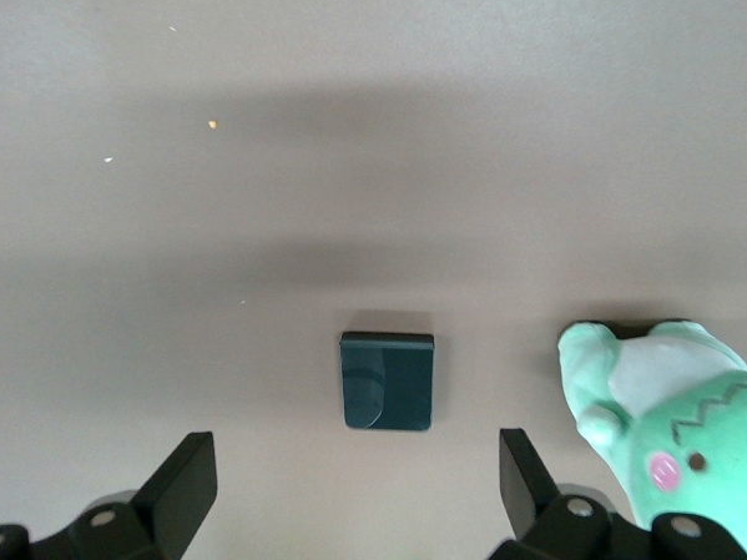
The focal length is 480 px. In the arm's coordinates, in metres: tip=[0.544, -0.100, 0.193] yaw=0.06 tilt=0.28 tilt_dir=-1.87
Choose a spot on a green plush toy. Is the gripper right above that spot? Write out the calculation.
Green plush toy: pixel (686, 440)
Going straight down, the gripper lands at: (399, 243)
Error right in the image ≈ 0.143 m
Error up in the image ≈ -0.043 m
Image right, in the arm's axes = (cos(yaw), sin(yaw)) = (cos(0.06), sin(0.06)) = (0.998, 0.060)
Image up, in the arm's axes = (-sin(yaw), cos(yaw)) = (-0.060, 0.998)
Move = error right * image right + error up * image up = 0.143 * (0.998, 0.060) + (-0.043) * (-0.060, 0.998) = (0.145, -0.034) m
Target = tip + move = (0.544, -0.100) + (0.145, -0.034) = (0.689, -0.134) m
Distance to move = sqrt(0.145^2 + (-0.034)^2) = 0.149 m
Lined up (within 0.02 m)? 0.149 >= 0.02, so no
